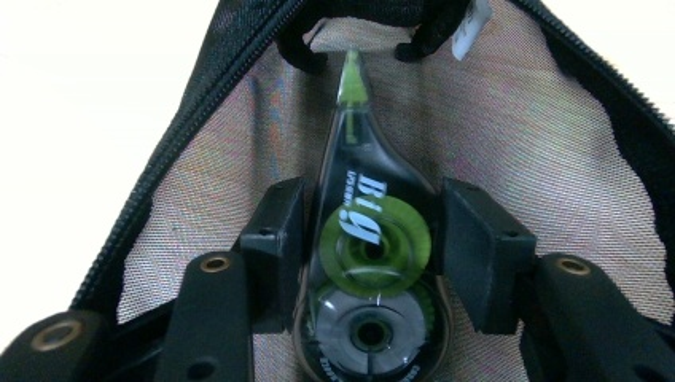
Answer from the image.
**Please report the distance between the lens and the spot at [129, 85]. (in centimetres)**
Around 15 centimetres.

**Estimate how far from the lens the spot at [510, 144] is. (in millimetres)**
Around 137 millimetres.

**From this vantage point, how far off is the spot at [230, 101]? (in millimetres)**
Around 148 millimetres.

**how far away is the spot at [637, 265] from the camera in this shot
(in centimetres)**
Around 13 centimetres.

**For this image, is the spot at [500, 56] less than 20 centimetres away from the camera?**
Yes.

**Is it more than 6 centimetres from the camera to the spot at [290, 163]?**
Yes.

